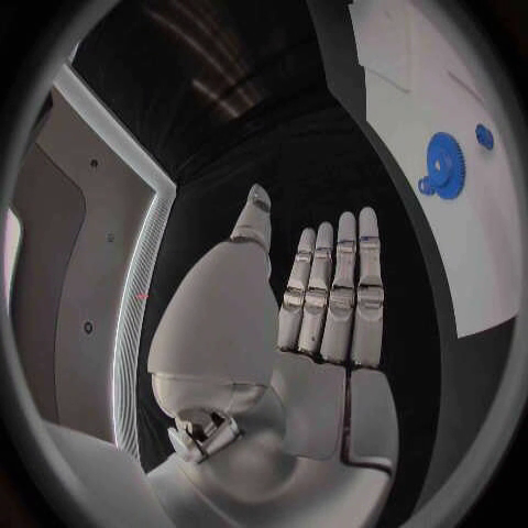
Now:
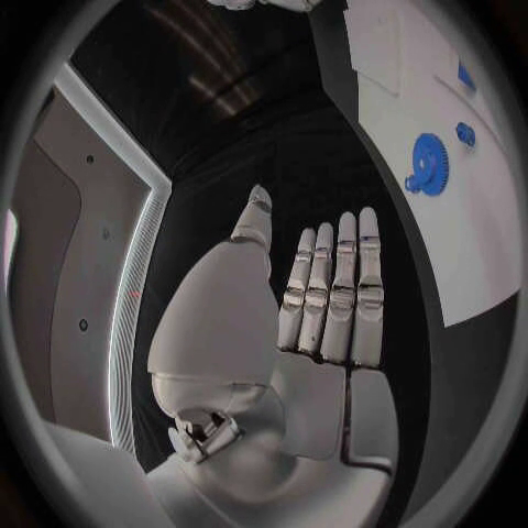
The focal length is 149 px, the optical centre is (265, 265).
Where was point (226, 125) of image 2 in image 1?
[230, 127]
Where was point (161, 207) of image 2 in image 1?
[165, 210]
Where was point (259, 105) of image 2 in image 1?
[262, 106]
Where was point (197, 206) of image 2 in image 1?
[202, 208]
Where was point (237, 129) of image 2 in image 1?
[241, 131]
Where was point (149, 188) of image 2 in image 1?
[153, 191]
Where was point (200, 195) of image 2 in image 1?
[205, 197]
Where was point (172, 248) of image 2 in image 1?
[176, 250]
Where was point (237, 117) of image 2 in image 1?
[240, 119]
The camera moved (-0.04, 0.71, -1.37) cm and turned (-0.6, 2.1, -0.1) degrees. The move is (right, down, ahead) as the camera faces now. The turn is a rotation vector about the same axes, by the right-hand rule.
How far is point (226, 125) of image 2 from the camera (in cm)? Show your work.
In image 1: (230, 127)
Lens distortion: too large to triangulate
Depth by eye ≈ 111.2 cm
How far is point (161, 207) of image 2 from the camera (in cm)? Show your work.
In image 1: (165, 210)
Lens distortion: too large to triangulate
Depth by eye ≈ 143.7 cm
